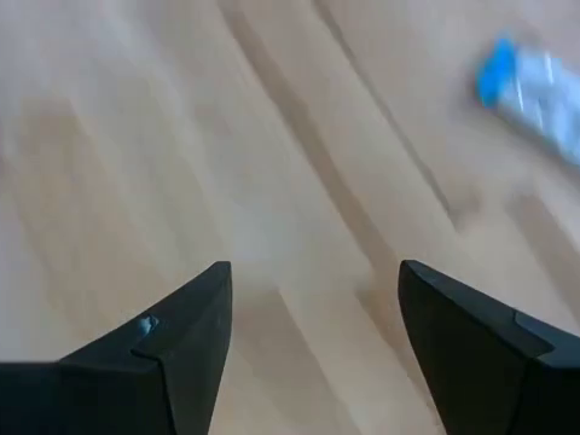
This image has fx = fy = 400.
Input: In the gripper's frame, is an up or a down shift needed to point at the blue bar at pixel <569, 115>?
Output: up
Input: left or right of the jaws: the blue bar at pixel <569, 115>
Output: right
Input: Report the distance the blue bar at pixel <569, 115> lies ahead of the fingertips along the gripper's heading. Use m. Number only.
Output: 0.088
